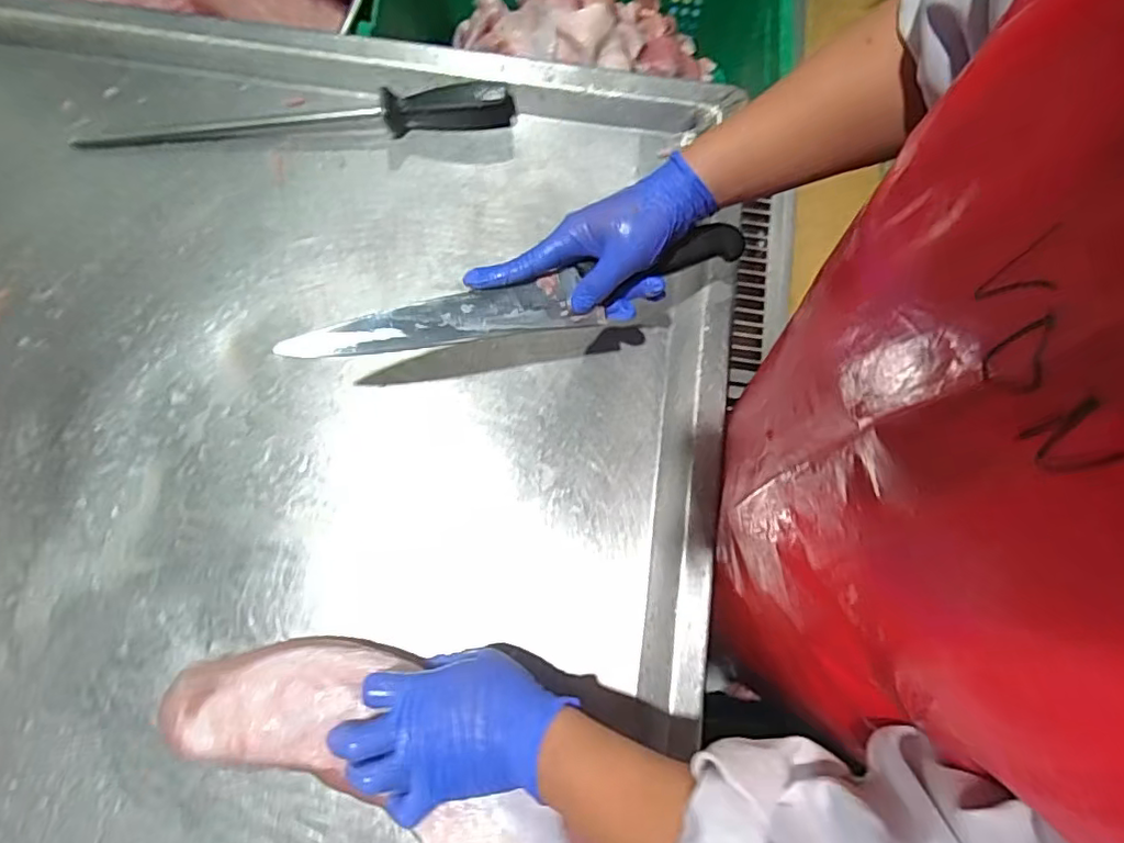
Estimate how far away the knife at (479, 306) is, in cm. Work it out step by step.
Edges: (280, 356), (740, 232)
Real span across the view ≈ 36.3 cm
Apparent span = sqrt((740 - 280)^2 + (356 - 232)^2) = 476 px
Focal length ≈ 630 px
Distance = focal length * real span / apparent span = 630 * 36.3 / 476 = 48.0 cm
